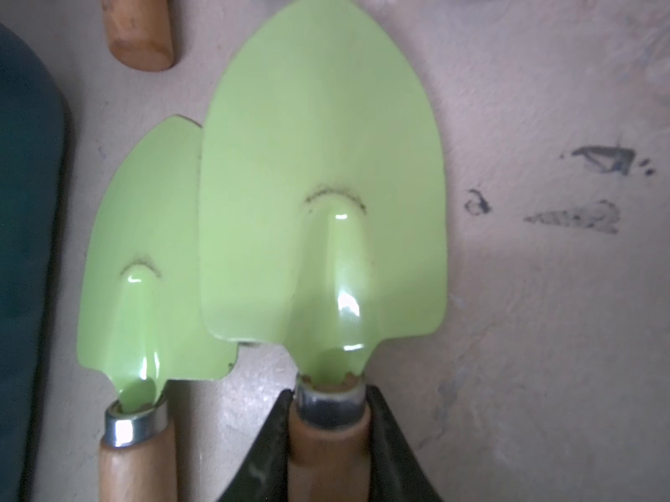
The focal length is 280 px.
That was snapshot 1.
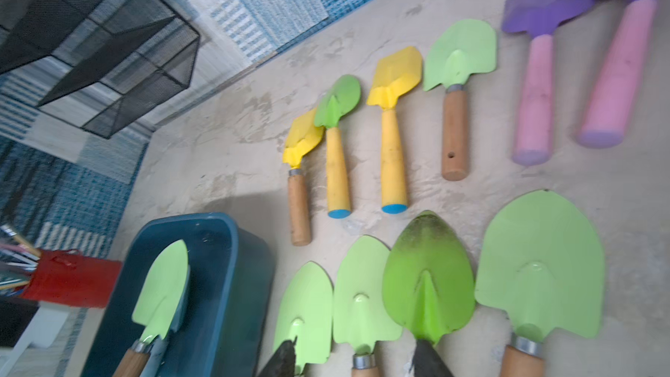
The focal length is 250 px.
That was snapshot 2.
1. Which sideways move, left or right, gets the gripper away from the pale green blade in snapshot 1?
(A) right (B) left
A
